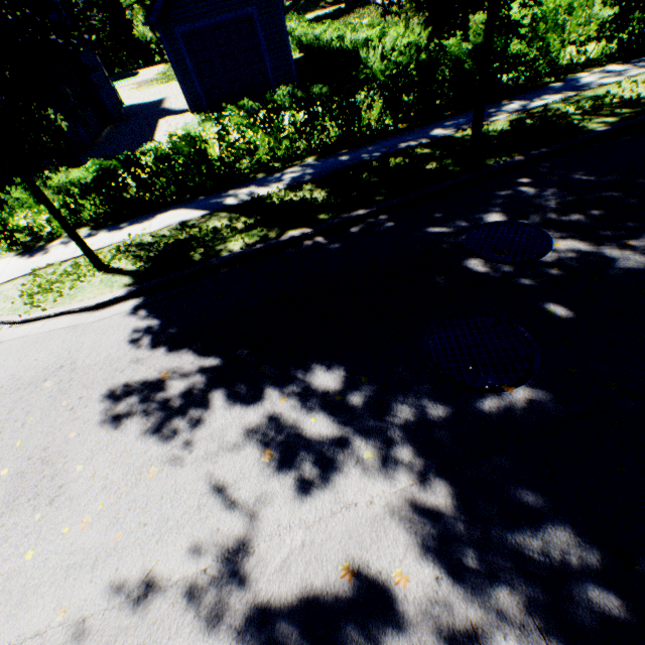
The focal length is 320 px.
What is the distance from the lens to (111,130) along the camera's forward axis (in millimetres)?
16719

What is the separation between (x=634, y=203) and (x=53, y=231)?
11414mm

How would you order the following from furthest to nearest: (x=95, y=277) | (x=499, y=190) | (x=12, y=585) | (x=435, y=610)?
(x=95, y=277) > (x=499, y=190) > (x=12, y=585) > (x=435, y=610)

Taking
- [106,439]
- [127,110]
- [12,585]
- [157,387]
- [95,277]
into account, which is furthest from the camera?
[127,110]

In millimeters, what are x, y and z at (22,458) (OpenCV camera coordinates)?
(-3483, 1575, 3746)

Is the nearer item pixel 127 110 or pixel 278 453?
pixel 278 453

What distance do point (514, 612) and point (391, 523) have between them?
2.97ft

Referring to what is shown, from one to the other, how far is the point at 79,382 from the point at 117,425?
3.91 ft

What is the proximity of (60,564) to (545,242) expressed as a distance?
663 centimetres

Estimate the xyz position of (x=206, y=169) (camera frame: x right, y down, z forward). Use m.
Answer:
(-2.87, -3.76, 7.94)

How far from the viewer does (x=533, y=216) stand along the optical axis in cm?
505

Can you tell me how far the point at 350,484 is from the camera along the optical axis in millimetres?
2871

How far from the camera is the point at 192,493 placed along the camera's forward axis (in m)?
3.09

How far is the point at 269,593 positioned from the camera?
2451 mm

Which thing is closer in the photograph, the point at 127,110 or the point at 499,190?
the point at 499,190

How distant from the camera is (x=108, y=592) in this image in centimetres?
266

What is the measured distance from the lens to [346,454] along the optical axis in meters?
3.06

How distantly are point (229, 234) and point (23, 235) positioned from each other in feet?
21.3

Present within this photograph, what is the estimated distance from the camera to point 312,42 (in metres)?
18.1

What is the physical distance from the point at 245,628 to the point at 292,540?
2.01ft

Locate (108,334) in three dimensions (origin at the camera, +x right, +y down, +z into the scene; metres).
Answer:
(-3.36, 0.18, 5.07)

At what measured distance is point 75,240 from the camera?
575 centimetres
